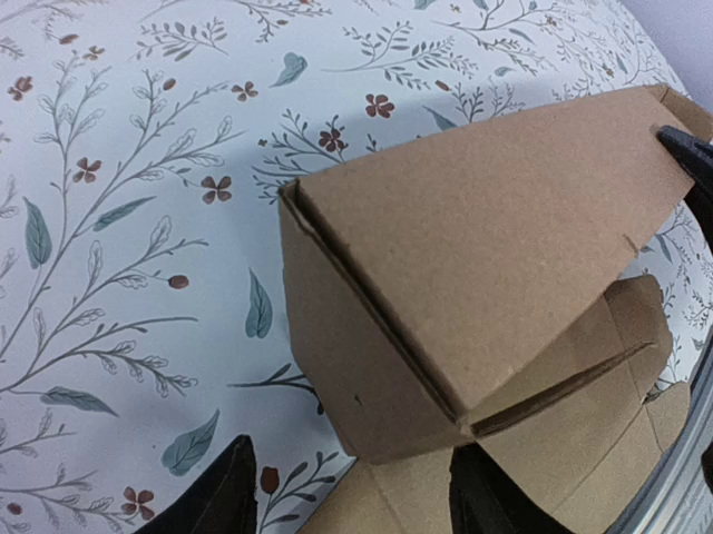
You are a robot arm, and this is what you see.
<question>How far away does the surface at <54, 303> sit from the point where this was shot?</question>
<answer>about 12.0 centimetres</answer>
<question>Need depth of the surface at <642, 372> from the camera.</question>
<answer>about 19.2 centimetres</answer>
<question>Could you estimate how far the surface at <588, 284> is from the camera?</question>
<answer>about 6.1 centimetres</answer>
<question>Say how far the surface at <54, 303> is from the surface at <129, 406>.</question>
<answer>about 5.2 centimetres</answer>
